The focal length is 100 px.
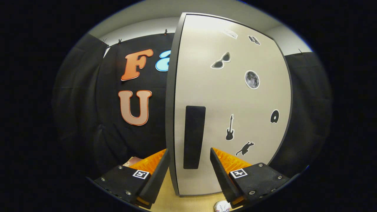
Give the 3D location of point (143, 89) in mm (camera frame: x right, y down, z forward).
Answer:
(-318, -155, 578)

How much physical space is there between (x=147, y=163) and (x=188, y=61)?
18.2 centimetres

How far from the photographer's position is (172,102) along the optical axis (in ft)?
0.51

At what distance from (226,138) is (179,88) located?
5.39 inches

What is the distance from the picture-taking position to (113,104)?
0.58 m

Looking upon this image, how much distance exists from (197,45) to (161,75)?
1.625ft

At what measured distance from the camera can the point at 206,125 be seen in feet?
0.54

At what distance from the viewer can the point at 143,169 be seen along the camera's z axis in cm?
7.3

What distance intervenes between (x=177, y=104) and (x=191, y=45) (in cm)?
13.2

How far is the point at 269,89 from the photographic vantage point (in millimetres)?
161

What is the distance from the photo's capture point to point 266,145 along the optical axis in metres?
0.18

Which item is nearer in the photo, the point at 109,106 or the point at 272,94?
the point at 272,94

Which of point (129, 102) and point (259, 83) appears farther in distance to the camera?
point (129, 102)

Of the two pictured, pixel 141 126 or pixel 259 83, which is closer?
pixel 259 83

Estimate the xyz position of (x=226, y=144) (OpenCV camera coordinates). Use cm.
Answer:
(7.0, 7.9, 17.3)

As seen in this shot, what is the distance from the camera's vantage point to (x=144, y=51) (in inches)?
22.28

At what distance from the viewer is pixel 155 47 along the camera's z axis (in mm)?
573
